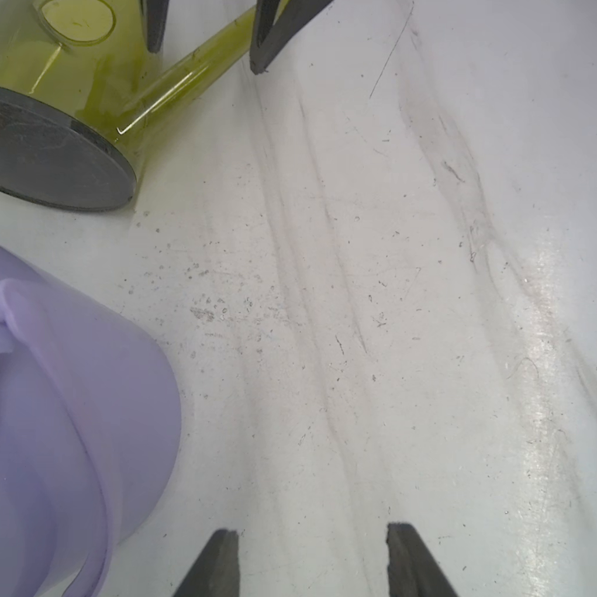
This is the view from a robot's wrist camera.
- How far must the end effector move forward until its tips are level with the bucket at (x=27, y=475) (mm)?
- 32mm
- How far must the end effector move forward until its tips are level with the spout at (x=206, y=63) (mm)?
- 239mm
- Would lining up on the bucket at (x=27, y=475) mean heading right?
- no
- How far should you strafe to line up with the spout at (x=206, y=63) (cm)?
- left 6.0cm
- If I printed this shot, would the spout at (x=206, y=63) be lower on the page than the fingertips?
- no
